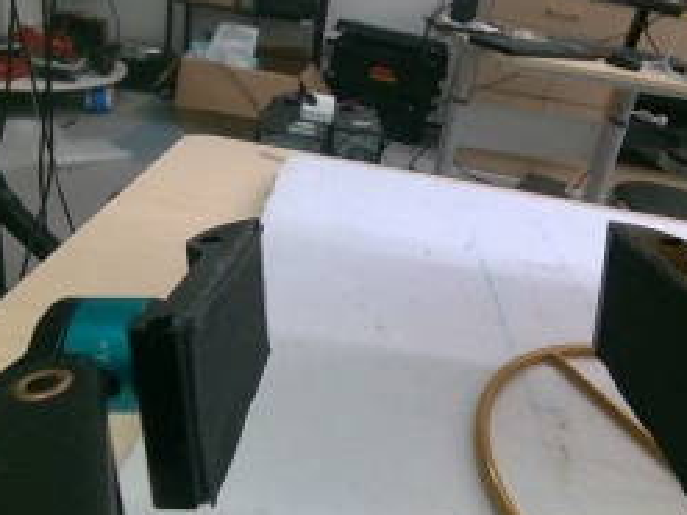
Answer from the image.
Given point (120, 104) and point (76, 391), the farther one from the lens is point (120, 104).
The estimated distance from point (182, 4) to point (552, 109) is 1.83 metres.
The camera sees point (79, 335) at a depth of 0.08 metres.
